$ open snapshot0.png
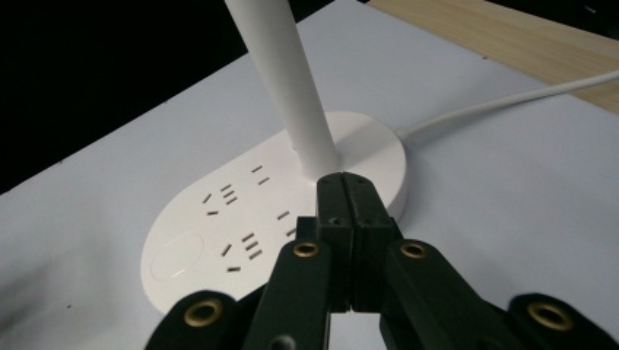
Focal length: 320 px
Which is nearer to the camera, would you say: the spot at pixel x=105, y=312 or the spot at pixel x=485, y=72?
That's the spot at pixel x=105, y=312.
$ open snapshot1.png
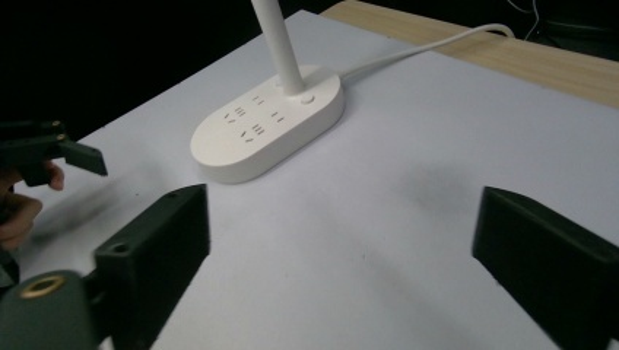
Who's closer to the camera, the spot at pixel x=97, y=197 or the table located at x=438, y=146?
The table located at x=438, y=146 is in front.
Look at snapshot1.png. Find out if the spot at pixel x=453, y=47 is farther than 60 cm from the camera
nope
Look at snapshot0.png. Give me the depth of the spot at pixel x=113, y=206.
The spot at pixel x=113, y=206 sits about 28.4 cm away.
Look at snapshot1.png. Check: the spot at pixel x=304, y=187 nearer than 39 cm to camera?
yep
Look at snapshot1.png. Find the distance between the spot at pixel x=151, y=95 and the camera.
That's 54.6 cm.
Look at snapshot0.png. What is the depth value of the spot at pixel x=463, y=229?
Looks like 18.6 cm.
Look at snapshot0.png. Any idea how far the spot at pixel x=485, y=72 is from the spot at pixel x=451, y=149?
Roughly 8.6 cm.
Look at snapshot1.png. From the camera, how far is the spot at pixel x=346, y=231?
It's 26.0 cm away.
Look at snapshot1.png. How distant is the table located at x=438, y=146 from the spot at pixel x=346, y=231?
Straight line: 11.8 cm.
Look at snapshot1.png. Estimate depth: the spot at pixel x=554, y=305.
The spot at pixel x=554, y=305 sits about 6.9 cm away.
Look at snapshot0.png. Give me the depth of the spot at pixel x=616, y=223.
Approximately 16.6 cm.
